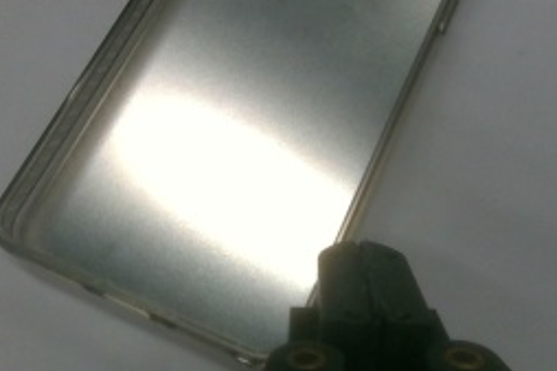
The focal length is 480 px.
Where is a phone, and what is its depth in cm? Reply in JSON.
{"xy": [189, 187], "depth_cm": 12.3}
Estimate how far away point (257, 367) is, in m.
0.09
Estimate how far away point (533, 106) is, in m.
0.13
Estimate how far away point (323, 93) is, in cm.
13.0
